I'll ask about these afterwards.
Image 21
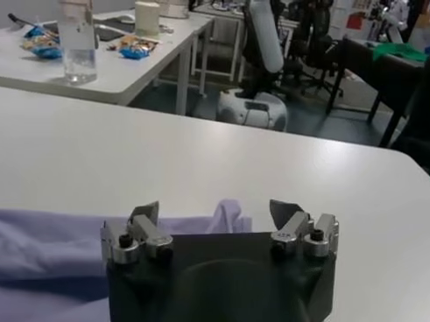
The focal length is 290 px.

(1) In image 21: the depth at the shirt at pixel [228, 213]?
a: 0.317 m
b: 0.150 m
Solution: a
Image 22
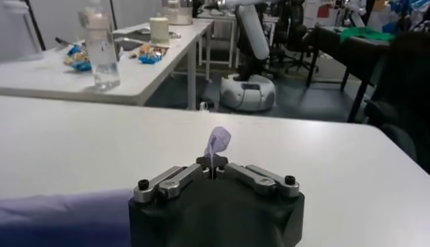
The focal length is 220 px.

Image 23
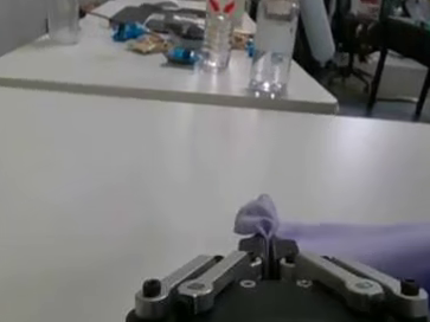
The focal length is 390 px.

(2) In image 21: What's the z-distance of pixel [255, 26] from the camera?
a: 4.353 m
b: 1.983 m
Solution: b
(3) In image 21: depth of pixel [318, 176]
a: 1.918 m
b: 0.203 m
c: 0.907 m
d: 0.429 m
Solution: d
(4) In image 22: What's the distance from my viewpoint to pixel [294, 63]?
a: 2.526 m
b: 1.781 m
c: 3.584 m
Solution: c
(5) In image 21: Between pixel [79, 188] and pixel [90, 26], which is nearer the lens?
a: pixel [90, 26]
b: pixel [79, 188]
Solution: b
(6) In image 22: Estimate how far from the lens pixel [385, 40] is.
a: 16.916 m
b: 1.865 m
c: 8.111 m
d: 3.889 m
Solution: b
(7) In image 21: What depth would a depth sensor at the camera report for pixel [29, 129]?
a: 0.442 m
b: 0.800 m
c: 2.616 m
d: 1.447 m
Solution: a
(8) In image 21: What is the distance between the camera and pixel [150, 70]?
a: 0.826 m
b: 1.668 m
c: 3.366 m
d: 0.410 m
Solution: a
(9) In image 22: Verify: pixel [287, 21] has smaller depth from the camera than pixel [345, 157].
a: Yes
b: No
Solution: b
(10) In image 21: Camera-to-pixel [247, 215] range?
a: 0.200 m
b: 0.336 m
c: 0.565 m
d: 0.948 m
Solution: b
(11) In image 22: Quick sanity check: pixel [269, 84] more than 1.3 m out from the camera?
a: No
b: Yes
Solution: b
